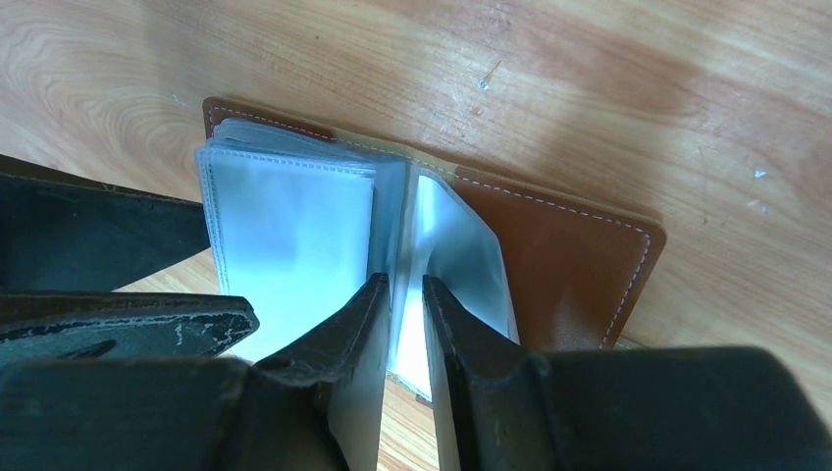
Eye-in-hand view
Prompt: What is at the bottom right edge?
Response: A black gripper jaw

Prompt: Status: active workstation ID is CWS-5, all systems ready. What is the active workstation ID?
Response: CWS-5

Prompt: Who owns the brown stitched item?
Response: I can't tell who owns it from the photo.

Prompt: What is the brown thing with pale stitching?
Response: An open wallet or card holder

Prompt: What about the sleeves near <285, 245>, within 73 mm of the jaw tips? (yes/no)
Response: Yes

